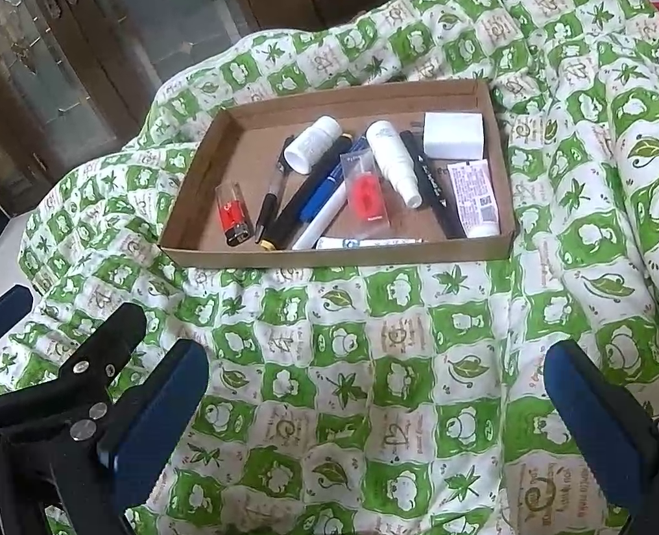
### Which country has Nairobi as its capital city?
Kenya

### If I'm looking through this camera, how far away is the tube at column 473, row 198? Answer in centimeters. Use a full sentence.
Seen from the camera, the tube at column 473, row 198 lies at a depth of 31.6 cm.

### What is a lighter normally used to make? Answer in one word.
Fire

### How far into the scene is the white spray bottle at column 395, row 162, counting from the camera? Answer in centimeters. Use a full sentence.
From the lens, the white spray bottle at column 395, row 162 is about 33.3 cm away.

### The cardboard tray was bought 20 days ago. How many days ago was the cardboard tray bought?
The cardboard tray was bought 20 days ago.

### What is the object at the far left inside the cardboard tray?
A red lighter

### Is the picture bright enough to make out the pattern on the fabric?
Yes, the lighting is bright enough to see the fabric's pattern clearly.

